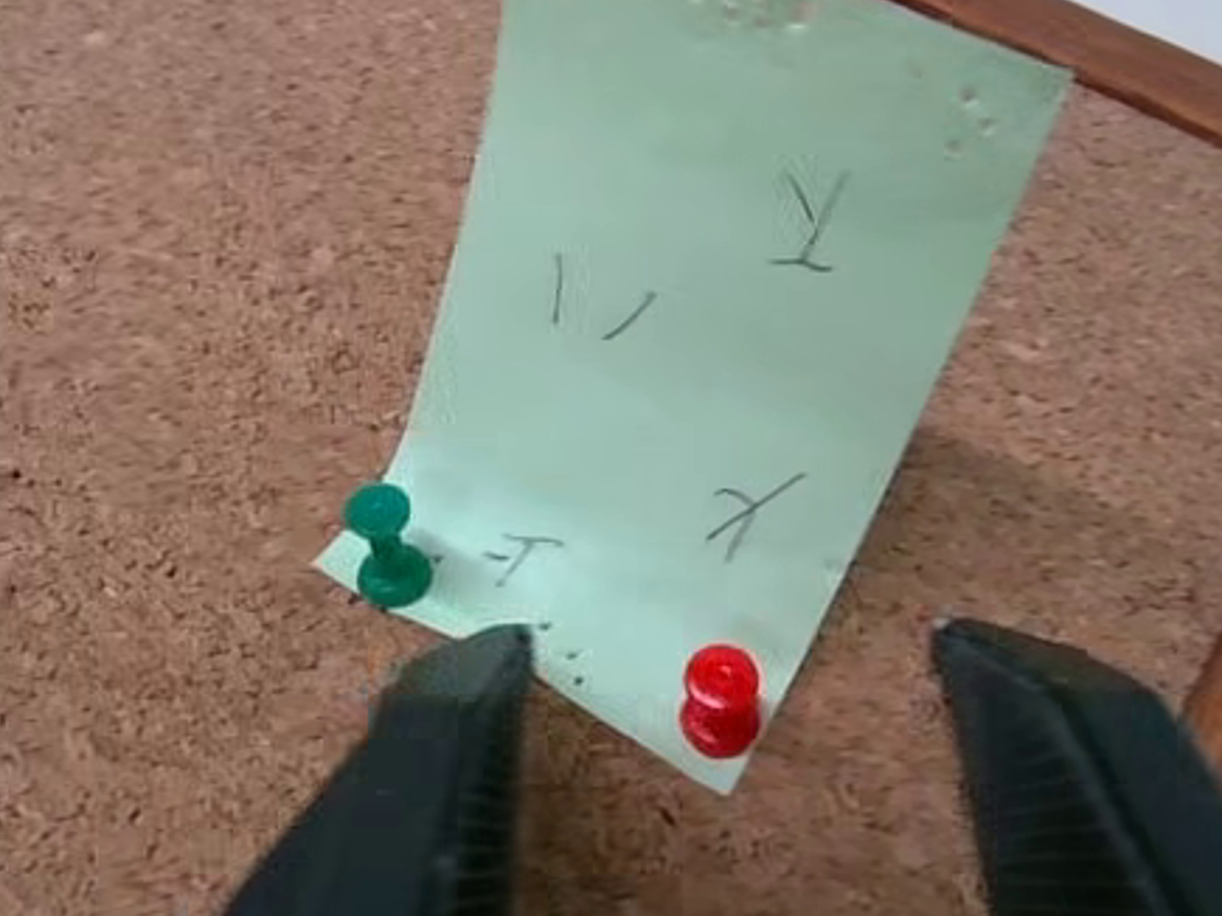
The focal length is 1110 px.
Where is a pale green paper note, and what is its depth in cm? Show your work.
Position in the image: (723, 361)
Edge pixels: (452, 263), (908, 438)
Size in pixels = √((908 − 452)² + (438 − 263)²) = 488 px
Actual size ≈ 5.2 cm
Depth = focal length × actual size / size in pixels = 1110 × 5.2 / 488 = 11.8 cm
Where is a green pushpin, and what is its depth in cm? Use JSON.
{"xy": [389, 546], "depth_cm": 11.2}
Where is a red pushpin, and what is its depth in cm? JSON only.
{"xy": [717, 698], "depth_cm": 10.2}
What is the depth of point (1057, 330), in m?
0.15
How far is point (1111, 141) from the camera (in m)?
0.17
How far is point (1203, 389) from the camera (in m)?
0.14
